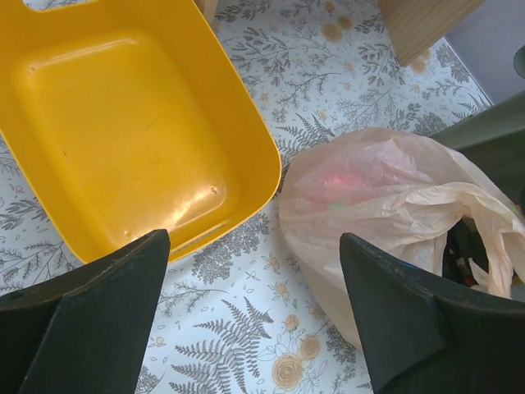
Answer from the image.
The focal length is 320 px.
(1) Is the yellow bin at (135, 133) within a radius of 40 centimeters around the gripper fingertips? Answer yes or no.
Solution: Yes.
